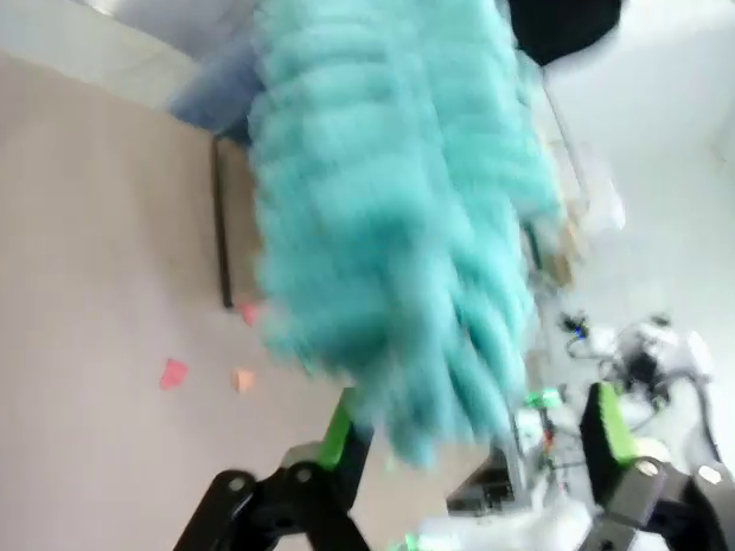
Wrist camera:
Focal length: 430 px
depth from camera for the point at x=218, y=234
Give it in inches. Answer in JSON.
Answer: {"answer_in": 18.1}
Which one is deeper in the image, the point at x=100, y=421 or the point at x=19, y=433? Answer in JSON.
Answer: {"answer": "point at x=100, y=421"}
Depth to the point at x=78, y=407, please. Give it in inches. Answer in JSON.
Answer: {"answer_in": 11.0}
